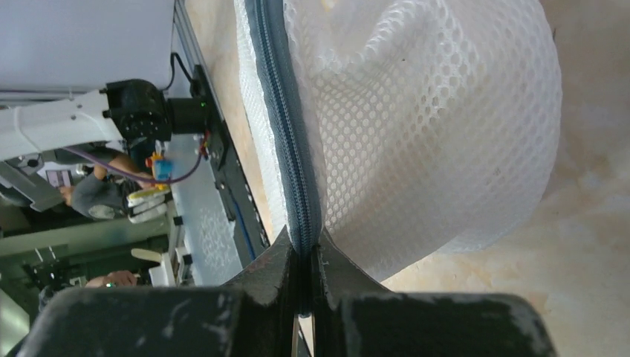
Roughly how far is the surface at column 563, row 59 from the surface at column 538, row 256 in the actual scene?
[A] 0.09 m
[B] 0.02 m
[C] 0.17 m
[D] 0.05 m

A

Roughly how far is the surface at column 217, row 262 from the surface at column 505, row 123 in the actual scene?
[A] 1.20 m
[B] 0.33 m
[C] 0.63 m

C

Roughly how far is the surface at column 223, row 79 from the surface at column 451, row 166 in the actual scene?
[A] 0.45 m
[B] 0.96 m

A

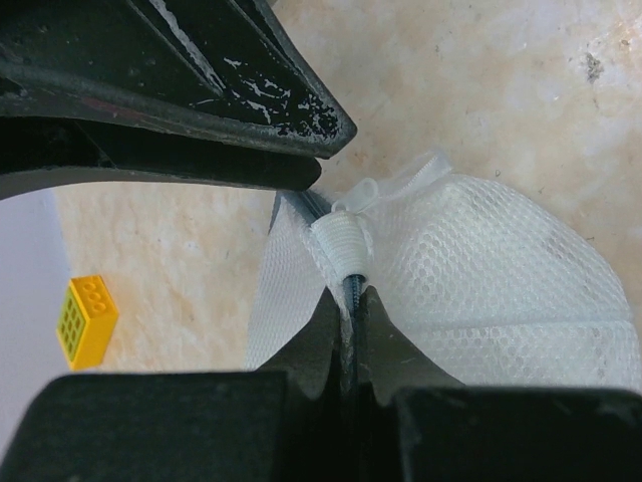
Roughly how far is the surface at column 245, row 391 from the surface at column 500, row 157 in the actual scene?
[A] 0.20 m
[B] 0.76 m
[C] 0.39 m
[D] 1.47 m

A

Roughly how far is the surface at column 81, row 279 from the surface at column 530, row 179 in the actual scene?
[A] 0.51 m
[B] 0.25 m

A

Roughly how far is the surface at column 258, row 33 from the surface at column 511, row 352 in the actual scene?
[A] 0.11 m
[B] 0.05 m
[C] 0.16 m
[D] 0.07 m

C

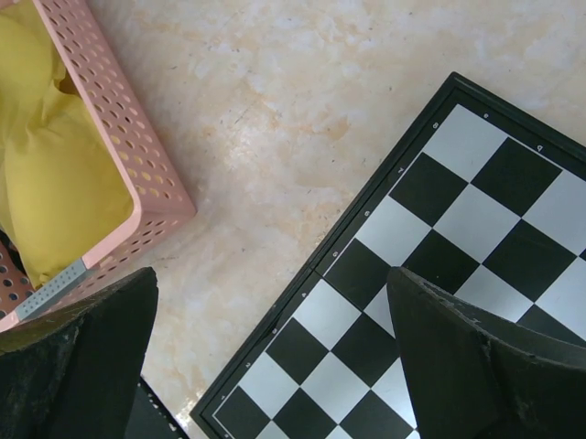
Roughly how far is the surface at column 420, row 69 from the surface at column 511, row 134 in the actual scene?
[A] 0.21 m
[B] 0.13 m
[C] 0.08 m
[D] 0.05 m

C

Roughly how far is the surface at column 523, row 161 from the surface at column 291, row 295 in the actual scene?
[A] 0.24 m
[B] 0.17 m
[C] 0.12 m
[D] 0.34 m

B

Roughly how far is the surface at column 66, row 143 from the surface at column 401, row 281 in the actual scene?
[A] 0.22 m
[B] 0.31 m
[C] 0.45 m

B

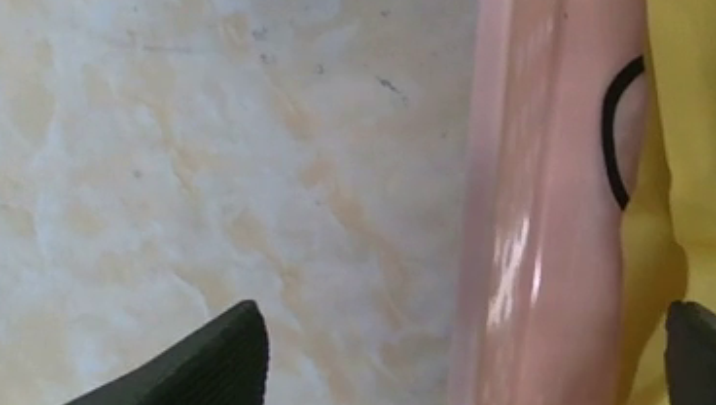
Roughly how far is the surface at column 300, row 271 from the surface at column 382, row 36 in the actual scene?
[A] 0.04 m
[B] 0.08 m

B

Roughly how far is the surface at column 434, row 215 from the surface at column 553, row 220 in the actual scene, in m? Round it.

0.03 m

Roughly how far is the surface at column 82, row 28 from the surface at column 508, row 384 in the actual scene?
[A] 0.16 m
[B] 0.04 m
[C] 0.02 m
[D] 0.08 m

A

